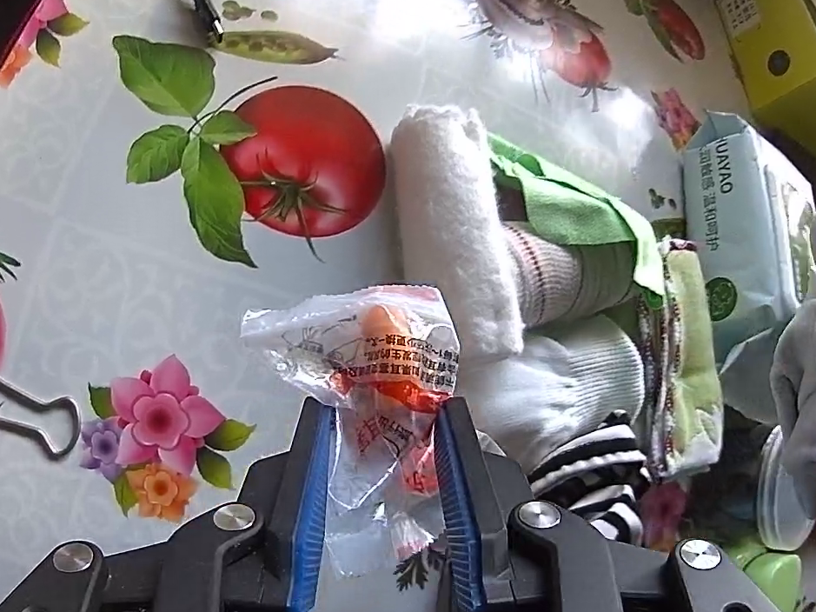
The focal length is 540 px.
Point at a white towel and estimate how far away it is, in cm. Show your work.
Position in the image: (447, 207)
Opposite edges: (401, 243), (500, 224)
Apparent span = √((500 − 401)² + (243 − 224)²) = 101 px
Real span ≈ 3.8 cm
Depth = focal length × real span ÷ apparent span = 540 × 3.8 ÷ 101 = 20.3 cm
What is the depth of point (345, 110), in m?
0.221
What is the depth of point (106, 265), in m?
0.174
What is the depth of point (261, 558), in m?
0.074
